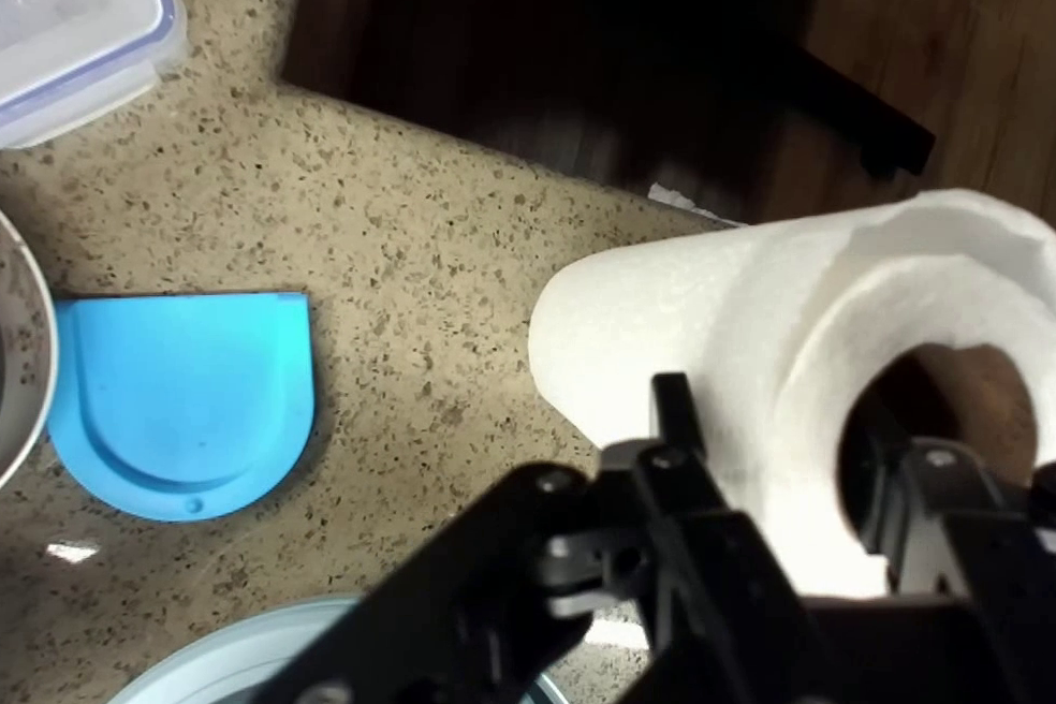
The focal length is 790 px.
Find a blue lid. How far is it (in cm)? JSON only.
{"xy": [182, 406], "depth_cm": 35.9}
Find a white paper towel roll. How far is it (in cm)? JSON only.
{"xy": [864, 288], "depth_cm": 15.3}
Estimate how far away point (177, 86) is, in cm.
35.0
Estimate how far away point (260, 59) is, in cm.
36.0
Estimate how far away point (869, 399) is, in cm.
15.6
